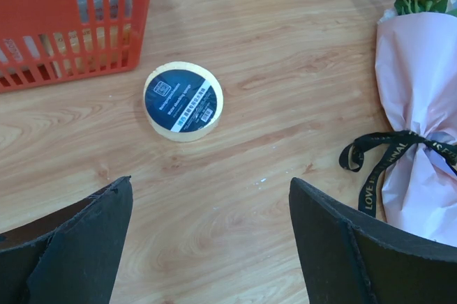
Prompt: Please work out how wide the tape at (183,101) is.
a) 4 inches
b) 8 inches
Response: a

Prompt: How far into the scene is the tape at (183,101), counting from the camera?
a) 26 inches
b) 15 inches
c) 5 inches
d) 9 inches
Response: b

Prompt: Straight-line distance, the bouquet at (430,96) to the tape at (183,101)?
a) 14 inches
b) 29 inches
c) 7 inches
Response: a

